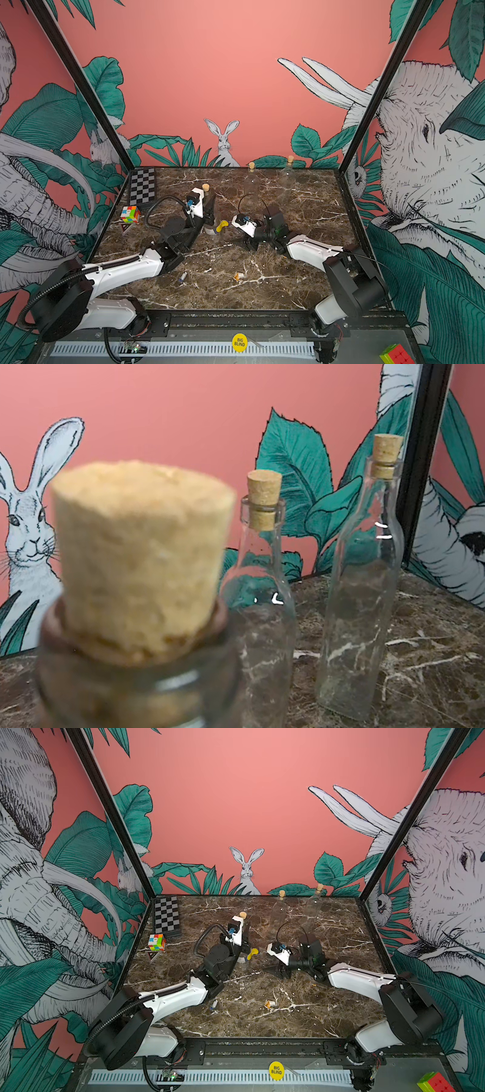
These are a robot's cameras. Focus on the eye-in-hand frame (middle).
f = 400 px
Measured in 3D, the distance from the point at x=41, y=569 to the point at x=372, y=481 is 40.3 cm.
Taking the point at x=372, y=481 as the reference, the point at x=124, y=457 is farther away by 11.2 cm.
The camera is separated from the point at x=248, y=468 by 63.1 cm.
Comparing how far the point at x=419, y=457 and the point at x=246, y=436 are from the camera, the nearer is the point at x=246, y=436.
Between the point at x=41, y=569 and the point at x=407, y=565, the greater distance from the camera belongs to the point at x=407, y=565.
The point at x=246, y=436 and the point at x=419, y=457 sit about 34.7 cm from each other.
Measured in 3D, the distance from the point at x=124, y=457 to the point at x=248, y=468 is 20.5 cm.
